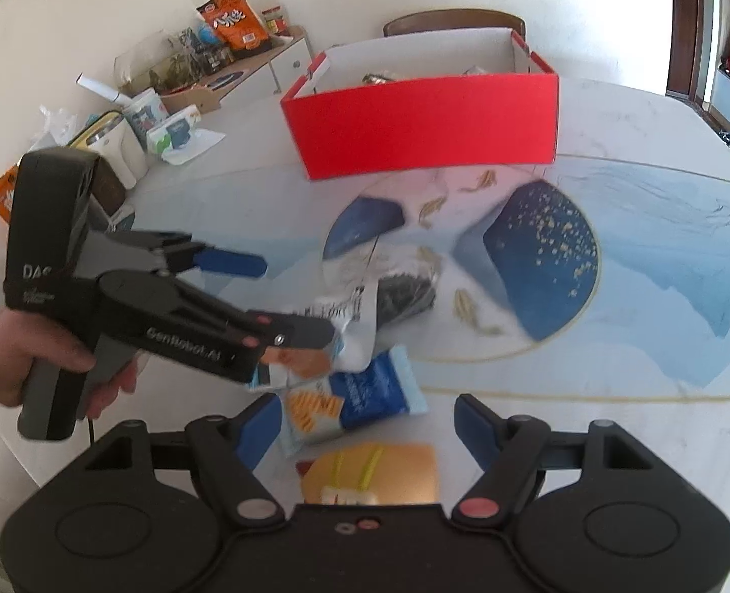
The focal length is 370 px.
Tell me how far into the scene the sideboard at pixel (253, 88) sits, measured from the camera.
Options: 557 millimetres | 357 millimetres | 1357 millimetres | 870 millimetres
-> 870 millimetres
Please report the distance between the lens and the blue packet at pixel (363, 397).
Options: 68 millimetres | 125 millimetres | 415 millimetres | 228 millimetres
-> 228 millimetres
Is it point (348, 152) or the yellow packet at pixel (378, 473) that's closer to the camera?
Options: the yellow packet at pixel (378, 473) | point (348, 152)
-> the yellow packet at pixel (378, 473)
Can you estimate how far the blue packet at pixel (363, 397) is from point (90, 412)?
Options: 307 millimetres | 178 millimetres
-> 178 millimetres
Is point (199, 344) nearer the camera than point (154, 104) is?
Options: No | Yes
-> Yes
